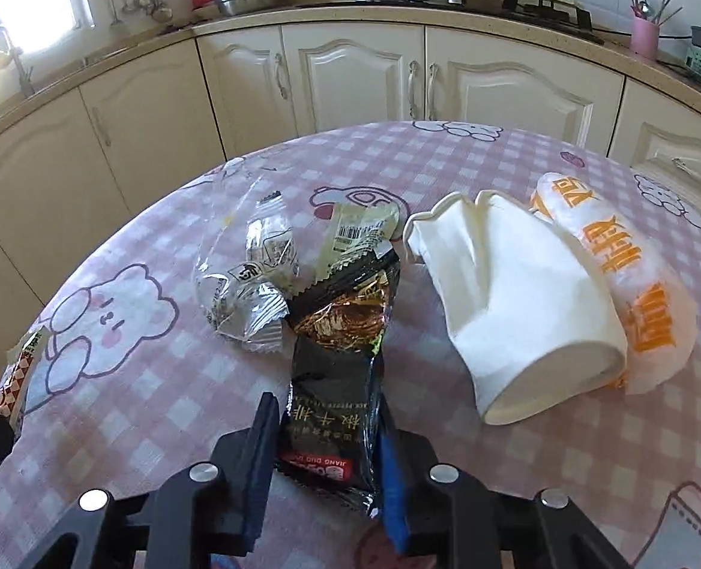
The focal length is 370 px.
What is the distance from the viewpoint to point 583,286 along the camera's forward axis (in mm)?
96

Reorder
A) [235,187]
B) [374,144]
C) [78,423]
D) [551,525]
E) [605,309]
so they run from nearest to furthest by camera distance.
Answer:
[551,525], [605,309], [78,423], [235,187], [374,144]

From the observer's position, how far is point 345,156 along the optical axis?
0.264 m

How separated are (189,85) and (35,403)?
123.9 cm

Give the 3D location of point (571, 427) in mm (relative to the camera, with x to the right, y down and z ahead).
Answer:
(86, 52, 116)

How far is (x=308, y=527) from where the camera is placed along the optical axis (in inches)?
3.89

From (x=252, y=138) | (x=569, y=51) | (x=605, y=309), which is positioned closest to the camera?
(x=605, y=309)

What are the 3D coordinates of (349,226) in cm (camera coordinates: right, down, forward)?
(0.0, -3.2, 20.2)

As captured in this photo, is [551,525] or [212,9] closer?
[551,525]

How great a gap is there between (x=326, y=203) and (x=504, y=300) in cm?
13.7

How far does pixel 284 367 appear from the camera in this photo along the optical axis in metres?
0.143

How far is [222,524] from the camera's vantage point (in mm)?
60

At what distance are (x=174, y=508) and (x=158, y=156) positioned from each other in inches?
50.05

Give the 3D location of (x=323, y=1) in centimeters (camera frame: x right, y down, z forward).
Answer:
(-8.1, -115.0, 117.4)

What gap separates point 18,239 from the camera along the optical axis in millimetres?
749

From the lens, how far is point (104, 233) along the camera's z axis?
101.6 centimetres

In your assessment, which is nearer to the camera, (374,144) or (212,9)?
(374,144)

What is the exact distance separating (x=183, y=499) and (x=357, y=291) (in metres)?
0.094

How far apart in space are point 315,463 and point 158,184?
1.271m

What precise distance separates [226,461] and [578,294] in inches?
4.21

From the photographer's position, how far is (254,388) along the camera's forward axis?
0.448 ft

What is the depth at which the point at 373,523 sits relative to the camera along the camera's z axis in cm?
9.9
